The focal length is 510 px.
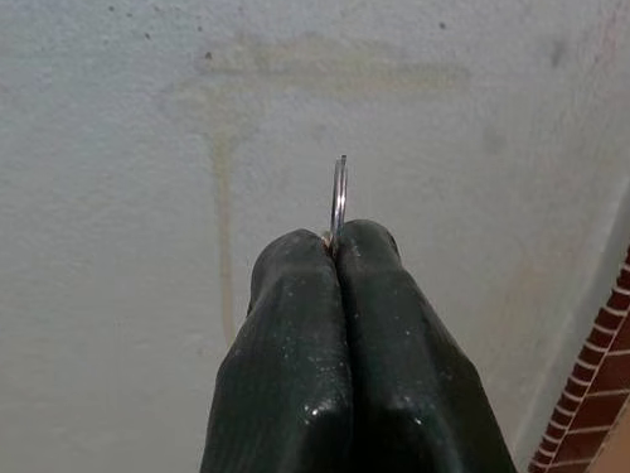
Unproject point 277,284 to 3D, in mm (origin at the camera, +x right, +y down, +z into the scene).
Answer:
(-5, 7, 72)

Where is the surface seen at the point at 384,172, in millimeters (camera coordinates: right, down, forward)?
(45, -42, 334)

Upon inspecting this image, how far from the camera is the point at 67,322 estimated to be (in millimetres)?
357

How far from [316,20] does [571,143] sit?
188 millimetres

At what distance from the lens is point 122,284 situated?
348mm

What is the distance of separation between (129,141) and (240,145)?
0.066 m

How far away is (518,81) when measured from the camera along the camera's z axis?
0.314 m

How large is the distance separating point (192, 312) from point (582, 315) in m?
0.311

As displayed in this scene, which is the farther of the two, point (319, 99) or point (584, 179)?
point (584, 179)

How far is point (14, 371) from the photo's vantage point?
0.373 meters

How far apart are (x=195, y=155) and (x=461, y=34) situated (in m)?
0.171

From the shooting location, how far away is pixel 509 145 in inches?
13.25

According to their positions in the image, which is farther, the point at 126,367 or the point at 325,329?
the point at 126,367

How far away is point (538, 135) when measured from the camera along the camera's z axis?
1.101 feet

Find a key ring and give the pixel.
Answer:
(339, 197)

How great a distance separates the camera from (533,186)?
1.164 ft

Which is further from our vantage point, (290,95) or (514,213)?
(514,213)

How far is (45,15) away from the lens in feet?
0.840
